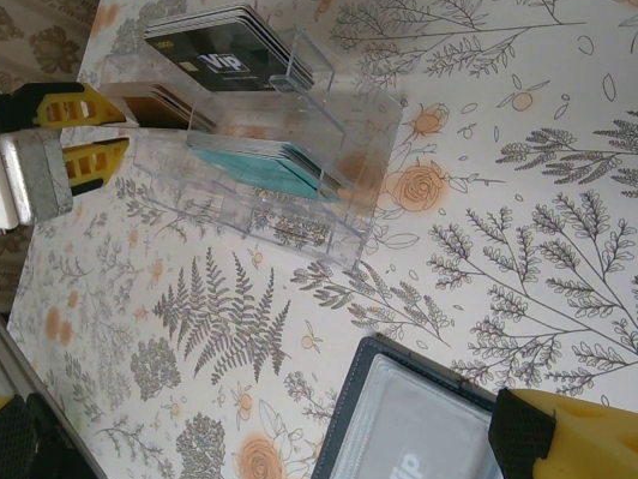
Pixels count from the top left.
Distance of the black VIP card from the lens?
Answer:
23.3 centimetres
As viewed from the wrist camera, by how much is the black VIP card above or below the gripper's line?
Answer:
5.4 centimetres up
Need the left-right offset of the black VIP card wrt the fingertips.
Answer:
1.6 centimetres left
